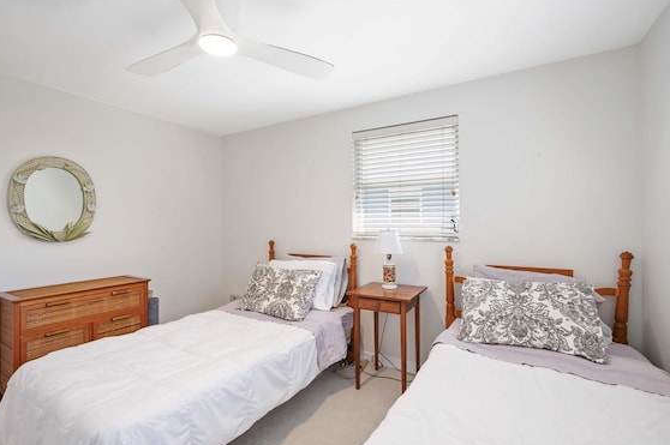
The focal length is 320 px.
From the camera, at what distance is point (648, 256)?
1.97m

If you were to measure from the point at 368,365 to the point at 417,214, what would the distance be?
4.78 ft

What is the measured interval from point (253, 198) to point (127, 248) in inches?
54.4

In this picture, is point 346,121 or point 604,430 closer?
point 604,430

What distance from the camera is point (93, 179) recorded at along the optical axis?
2935 mm

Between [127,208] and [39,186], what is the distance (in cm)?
71

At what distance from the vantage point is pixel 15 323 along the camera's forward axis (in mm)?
2211

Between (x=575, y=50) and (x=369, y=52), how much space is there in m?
1.36

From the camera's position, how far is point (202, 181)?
12.9 ft

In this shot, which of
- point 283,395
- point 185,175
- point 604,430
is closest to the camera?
point 604,430

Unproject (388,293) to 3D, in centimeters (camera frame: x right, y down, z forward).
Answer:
(42, 55, 255)

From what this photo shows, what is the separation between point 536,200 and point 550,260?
44 cm

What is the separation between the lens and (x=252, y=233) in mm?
3886

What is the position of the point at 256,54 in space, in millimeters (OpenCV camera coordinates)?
(-411, -878, 1659)

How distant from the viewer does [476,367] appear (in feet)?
5.42

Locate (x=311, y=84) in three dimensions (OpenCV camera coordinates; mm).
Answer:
(-193, -1133, 2614)

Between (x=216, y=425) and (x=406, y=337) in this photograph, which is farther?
(x=406, y=337)

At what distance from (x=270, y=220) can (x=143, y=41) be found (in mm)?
2114

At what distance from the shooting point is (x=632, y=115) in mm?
2059

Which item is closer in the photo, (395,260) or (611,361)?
(611,361)

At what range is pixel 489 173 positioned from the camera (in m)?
2.51

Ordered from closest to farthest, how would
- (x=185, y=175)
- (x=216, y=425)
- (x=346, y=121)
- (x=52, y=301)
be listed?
(x=216, y=425) < (x=52, y=301) < (x=346, y=121) < (x=185, y=175)

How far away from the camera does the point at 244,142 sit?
3.93 metres
